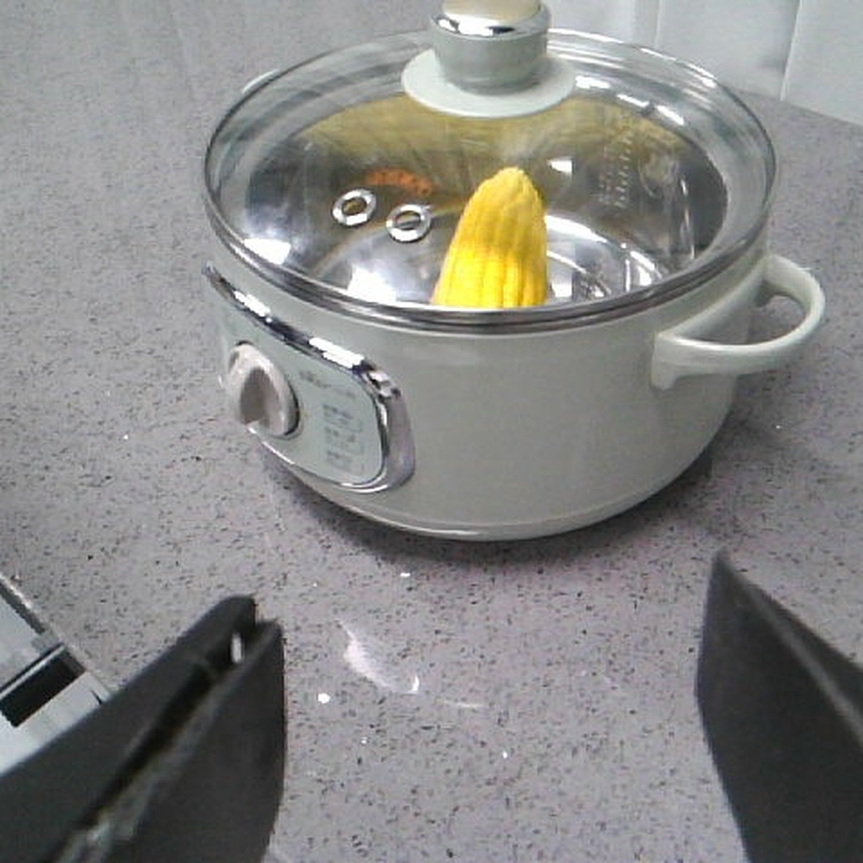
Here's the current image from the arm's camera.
What's the distance between the gripper's fingertips and the corn? Answer in meters.
It measures 0.297 metres.
To get my fingers lined up with the pot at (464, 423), which way and how far do I move sideways? Answer in meters.
Should be 0.006 metres left.
How much farther forward along the gripper's pointing direction is the pot than the fingertips? Answer in meters.
0.201 metres forward.
